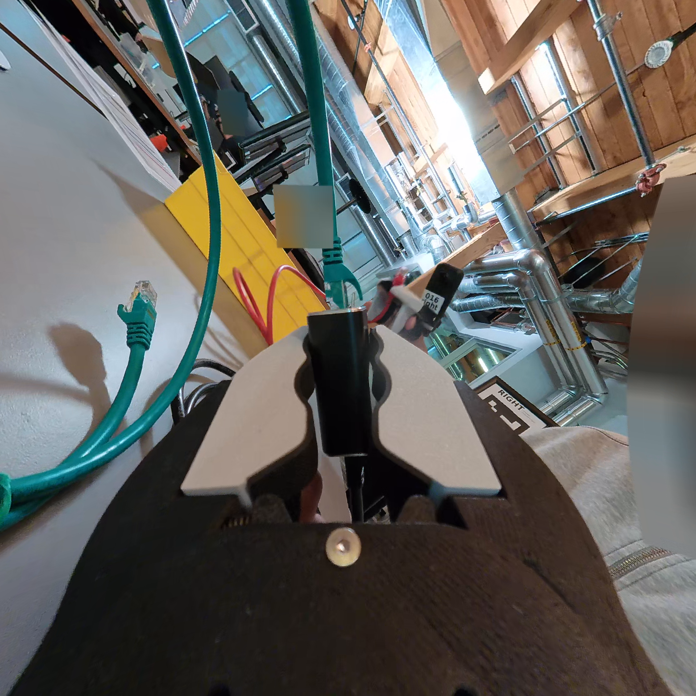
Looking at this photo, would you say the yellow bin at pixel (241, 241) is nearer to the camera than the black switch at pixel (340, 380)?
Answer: Nope.
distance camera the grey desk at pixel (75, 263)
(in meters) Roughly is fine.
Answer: Roughly 0.16 meters from the viewpoint.
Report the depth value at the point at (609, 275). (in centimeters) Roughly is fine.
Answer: Estimated at 288 centimeters.
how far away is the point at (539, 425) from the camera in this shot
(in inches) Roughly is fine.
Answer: The depth is 36 inches.
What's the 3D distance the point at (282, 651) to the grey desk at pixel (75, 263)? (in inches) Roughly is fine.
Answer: Roughly 8 inches in a straight line.
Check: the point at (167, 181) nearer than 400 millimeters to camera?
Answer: Nope.
